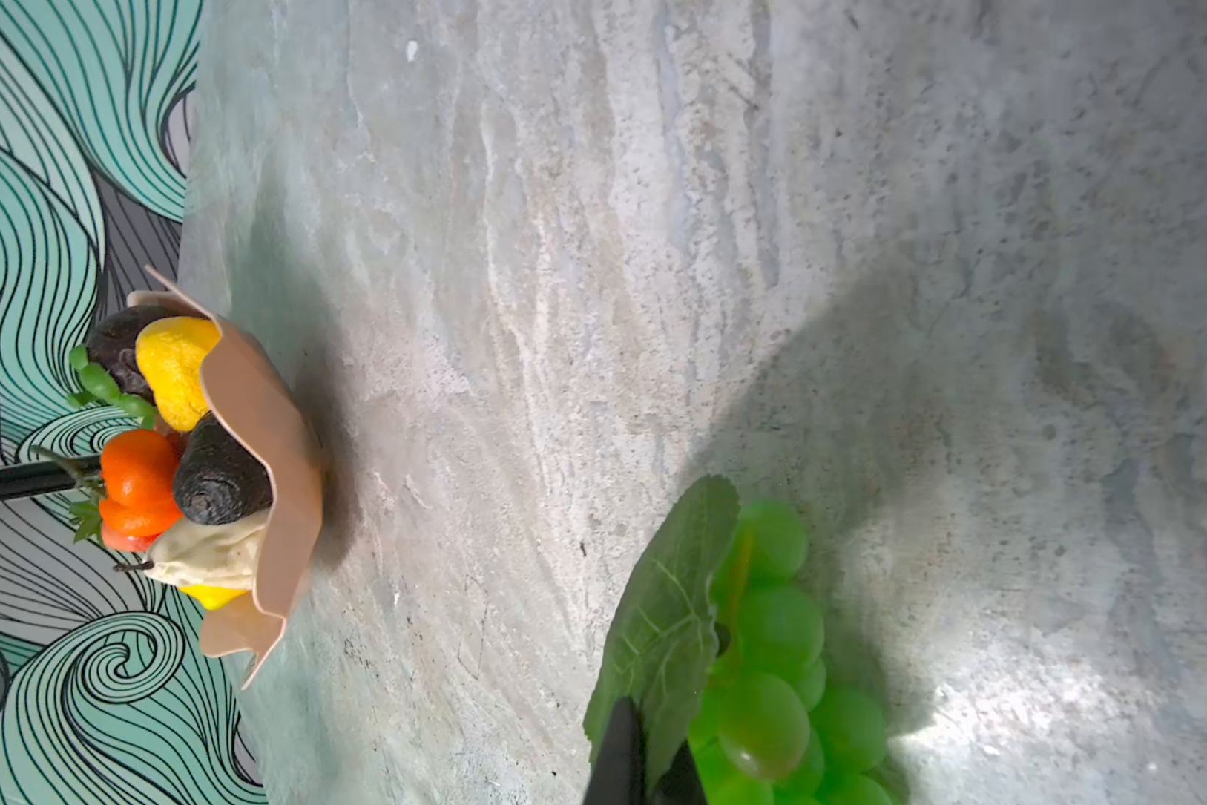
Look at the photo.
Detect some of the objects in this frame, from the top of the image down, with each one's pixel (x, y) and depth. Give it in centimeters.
dark avocado: [110, 344], 29.9 cm
yellow lemon: [170, 352], 27.4 cm
beige wavy bowl: [242, 387], 26.5 cm
dark avocado: [217, 481], 25.8 cm

